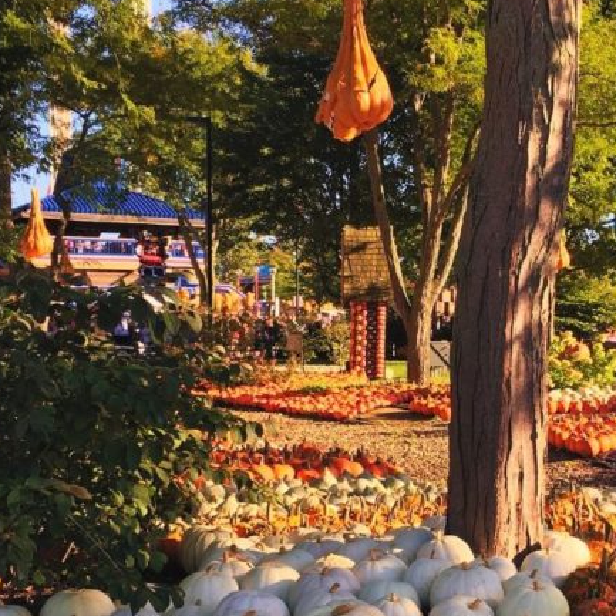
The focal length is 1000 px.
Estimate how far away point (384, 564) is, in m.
3.846
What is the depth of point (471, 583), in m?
3.674
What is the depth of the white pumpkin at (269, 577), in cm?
377.3
